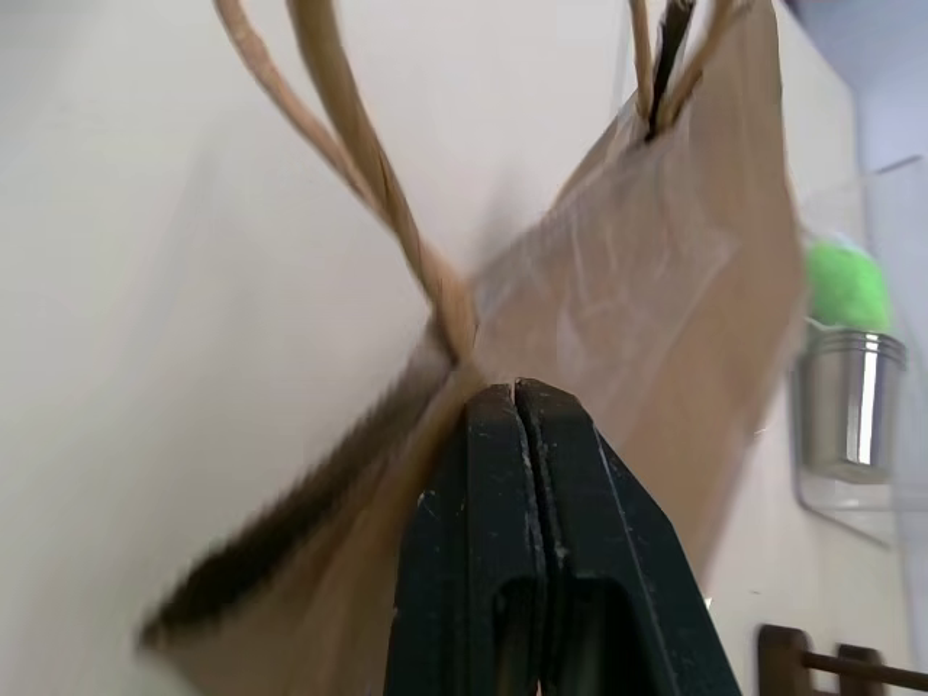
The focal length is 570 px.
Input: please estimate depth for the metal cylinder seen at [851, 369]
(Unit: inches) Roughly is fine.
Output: 15 inches.
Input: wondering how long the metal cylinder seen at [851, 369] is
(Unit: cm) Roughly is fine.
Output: 10 centimeters.
